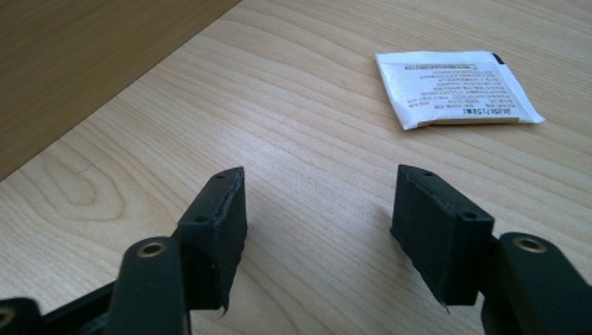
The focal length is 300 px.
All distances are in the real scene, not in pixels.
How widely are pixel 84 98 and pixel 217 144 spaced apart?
61 mm

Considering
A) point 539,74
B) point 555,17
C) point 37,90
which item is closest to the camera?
point 37,90

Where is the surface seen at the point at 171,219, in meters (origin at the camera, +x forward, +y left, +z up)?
(0.110, 0.045, -0.019)

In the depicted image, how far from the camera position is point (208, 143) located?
0.127m

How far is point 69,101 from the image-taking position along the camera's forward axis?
0.409 ft

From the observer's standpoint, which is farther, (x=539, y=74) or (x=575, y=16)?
(x=575, y=16)

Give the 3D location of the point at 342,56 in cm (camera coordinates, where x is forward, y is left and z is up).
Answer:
(15.5, -2.4, 5.6)

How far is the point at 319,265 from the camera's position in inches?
3.97

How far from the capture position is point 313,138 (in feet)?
0.419

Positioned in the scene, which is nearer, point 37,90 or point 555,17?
point 37,90

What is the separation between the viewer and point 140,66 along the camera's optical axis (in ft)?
0.474

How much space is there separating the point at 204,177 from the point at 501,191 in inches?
4.48

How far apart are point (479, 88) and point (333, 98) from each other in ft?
0.212

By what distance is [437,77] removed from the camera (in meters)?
0.137

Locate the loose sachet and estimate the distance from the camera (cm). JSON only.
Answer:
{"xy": [453, 87], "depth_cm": 13.3}

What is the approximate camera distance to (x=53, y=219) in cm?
11.0

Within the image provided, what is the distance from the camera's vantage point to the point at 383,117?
13.3 cm

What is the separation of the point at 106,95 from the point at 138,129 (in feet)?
0.082
